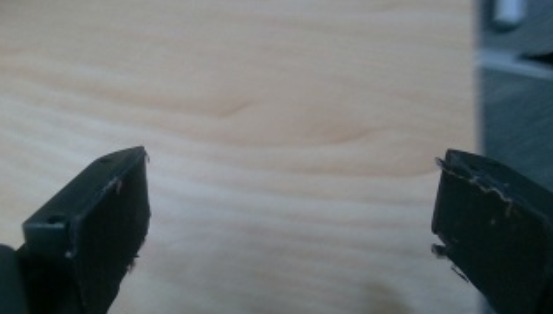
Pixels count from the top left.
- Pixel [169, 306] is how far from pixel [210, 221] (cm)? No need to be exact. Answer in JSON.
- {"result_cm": 3}
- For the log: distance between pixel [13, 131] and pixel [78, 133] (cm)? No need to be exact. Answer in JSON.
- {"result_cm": 3}
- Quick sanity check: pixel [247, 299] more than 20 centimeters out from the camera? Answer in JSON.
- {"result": false}
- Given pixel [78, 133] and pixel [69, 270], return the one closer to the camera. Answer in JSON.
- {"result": "pixel [69, 270]"}
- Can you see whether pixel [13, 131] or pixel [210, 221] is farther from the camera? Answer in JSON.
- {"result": "pixel [13, 131]"}
